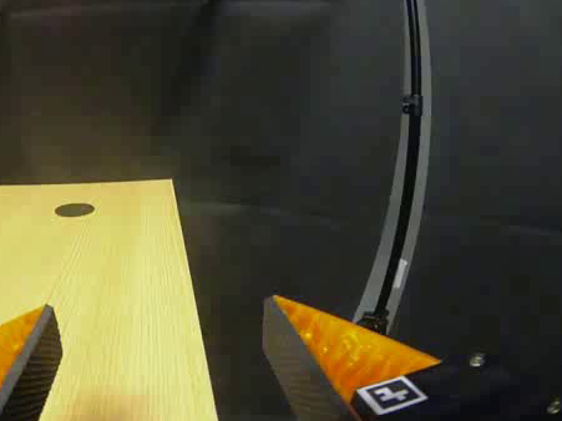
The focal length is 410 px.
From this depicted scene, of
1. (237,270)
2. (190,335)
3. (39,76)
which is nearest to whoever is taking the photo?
(190,335)

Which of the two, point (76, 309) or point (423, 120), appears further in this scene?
point (423, 120)

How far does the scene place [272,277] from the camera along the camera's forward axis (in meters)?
0.750

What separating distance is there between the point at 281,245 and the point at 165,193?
0.250 metres

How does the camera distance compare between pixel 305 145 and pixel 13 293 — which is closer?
pixel 13 293

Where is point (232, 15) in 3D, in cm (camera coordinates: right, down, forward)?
(-5.2, -31.4, 52.8)

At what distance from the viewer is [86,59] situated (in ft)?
1.587

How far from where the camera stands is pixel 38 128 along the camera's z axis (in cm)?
50.7

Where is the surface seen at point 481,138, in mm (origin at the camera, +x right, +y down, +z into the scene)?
(333, -111, 597)

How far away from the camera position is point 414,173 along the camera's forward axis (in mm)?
700

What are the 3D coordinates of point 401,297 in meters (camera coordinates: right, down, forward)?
(0.265, 0.203, 0.824)

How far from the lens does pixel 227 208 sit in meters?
0.668

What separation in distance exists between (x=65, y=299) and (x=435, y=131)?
602 millimetres

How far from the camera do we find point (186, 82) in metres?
0.554

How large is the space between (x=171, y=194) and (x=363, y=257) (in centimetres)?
40.1

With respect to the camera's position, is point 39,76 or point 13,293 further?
point 39,76

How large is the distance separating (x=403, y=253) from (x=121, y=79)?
2.059ft

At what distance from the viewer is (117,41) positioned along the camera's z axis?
488 mm

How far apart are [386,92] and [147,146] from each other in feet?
1.290

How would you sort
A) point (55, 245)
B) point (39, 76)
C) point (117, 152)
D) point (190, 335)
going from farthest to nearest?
1. point (117, 152)
2. point (39, 76)
3. point (55, 245)
4. point (190, 335)

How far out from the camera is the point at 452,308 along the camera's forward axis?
743mm

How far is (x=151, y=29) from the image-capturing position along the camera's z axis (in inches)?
19.55

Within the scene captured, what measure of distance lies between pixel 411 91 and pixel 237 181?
33.2 cm
